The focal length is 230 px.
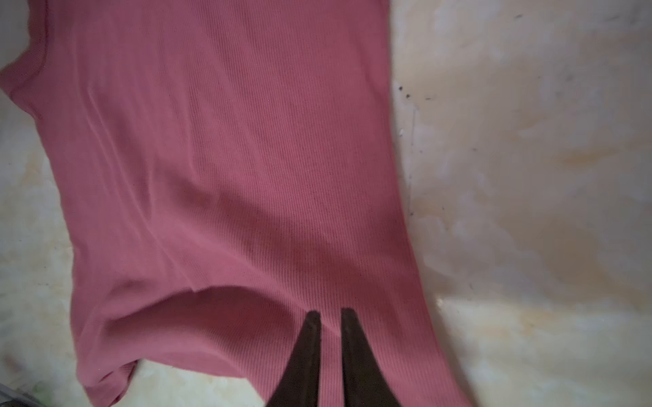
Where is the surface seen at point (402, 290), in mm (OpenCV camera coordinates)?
(40, 47, 125)

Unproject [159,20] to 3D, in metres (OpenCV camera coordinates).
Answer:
(-0.120, -0.117, 0.160)

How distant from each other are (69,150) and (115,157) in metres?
0.08

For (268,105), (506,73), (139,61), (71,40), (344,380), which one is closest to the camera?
(344,380)

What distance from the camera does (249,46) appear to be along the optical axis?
0.450 feet

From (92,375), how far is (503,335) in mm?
343

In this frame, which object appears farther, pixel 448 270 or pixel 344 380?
pixel 448 270

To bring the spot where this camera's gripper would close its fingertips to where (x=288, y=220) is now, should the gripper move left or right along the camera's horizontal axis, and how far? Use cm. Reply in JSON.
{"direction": "left", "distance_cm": 2.4}

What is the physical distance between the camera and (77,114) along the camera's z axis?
0.680 feet

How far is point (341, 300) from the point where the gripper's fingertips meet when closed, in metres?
0.04

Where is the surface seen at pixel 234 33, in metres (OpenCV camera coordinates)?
(-0.058, -0.095, 0.140)

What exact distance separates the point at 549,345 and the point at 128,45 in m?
0.32

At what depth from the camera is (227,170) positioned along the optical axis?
0.485ft

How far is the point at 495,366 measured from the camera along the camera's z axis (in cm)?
11.8

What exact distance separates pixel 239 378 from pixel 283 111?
0.19 meters

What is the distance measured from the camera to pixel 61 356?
11.02 inches

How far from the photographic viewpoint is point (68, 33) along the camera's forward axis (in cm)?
19.9

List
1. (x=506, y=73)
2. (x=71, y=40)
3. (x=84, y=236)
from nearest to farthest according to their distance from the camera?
(x=506, y=73), (x=71, y=40), (x=84, y=236)

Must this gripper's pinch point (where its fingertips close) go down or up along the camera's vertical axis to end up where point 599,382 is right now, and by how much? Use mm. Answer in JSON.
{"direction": "down", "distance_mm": 28}

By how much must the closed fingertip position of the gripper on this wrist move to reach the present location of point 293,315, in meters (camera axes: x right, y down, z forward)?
(-0.021, 0.017, 0.047)

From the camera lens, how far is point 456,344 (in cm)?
12.3

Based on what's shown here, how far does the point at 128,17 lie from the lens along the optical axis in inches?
6.73

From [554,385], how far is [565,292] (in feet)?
0.15

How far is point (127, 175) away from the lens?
181 millimetres

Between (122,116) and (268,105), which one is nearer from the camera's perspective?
(268,105)

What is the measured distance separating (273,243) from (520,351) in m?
0.14

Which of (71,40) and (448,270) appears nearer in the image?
(448,270)
